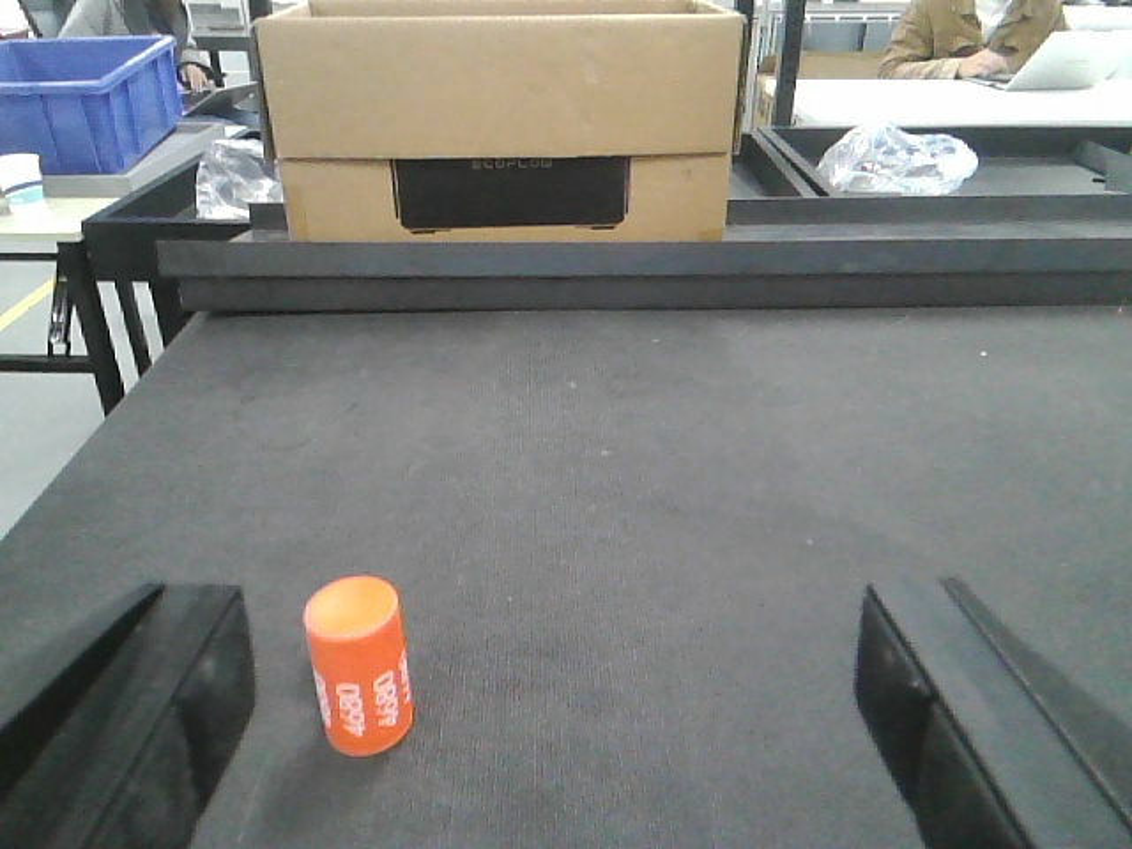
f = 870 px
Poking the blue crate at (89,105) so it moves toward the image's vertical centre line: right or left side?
left

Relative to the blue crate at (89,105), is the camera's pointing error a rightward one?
yes

